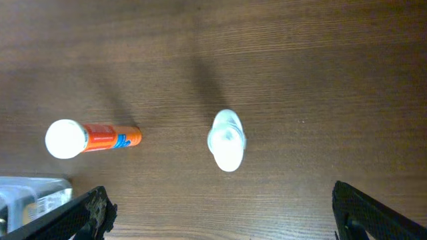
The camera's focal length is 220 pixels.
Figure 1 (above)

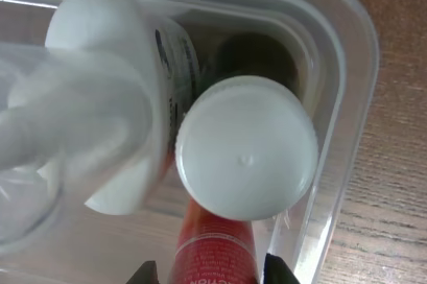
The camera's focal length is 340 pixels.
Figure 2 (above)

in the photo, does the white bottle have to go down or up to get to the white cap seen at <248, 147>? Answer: Down.
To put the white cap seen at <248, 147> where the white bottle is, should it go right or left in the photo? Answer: Left.
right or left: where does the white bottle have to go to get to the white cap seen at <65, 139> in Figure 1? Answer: Left.
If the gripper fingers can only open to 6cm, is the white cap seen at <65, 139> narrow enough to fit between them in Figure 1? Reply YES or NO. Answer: YES.
